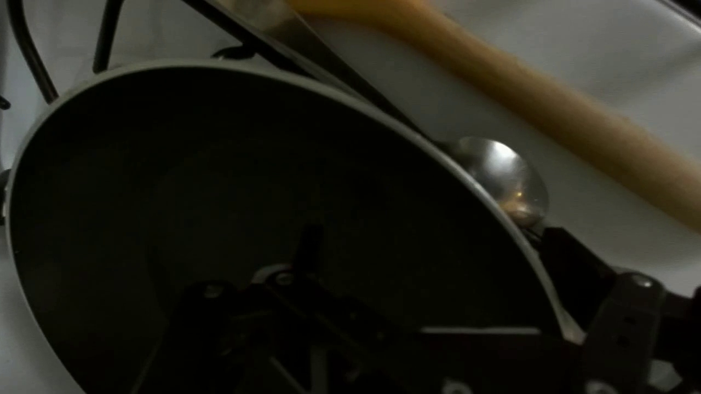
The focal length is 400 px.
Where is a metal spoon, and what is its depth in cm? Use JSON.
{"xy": [497, 167], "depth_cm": 18.4}
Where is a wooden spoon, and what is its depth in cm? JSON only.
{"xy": [599, 135], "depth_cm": 16.2}
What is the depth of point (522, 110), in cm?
17.1
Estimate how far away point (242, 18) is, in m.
0.194
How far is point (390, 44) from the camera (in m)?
0.181
